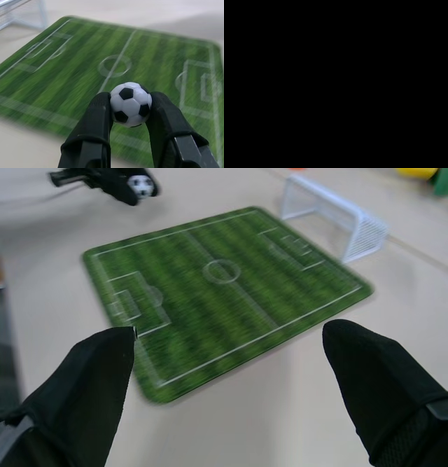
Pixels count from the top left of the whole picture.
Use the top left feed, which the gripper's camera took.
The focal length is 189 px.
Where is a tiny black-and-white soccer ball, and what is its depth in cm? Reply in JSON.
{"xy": [129, 103], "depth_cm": 8.5}
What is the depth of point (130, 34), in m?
0.27
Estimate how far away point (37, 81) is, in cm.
19.8
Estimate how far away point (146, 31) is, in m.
0.28
